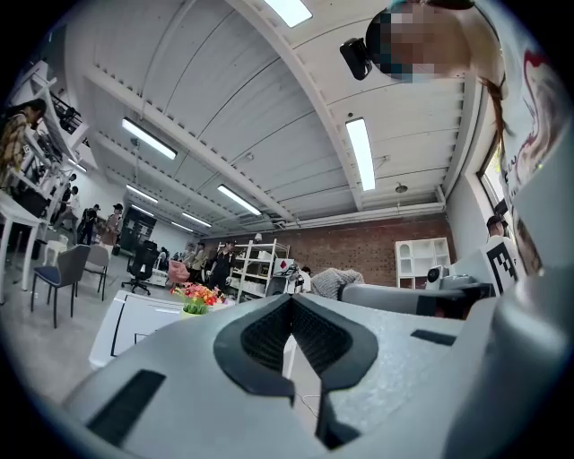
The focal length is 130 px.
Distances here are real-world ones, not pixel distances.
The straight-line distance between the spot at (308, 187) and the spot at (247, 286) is 3.00m.
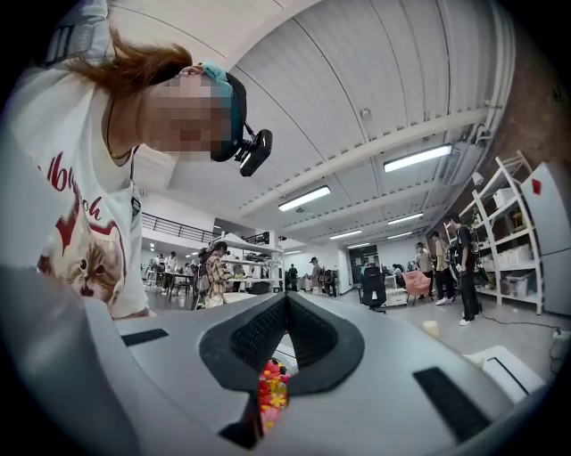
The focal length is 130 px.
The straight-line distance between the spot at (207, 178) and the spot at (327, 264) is 4.75m.
